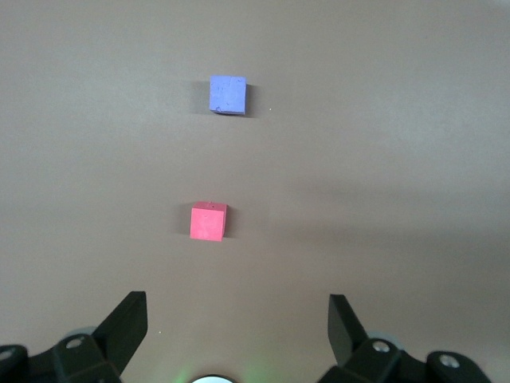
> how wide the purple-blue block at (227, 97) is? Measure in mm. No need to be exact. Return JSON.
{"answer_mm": 62}
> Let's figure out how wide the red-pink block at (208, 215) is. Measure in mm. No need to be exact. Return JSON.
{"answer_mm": 62}
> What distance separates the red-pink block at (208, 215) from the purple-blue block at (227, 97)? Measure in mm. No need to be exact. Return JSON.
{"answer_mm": 213}
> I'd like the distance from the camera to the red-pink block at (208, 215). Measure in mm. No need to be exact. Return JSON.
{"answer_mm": 574}
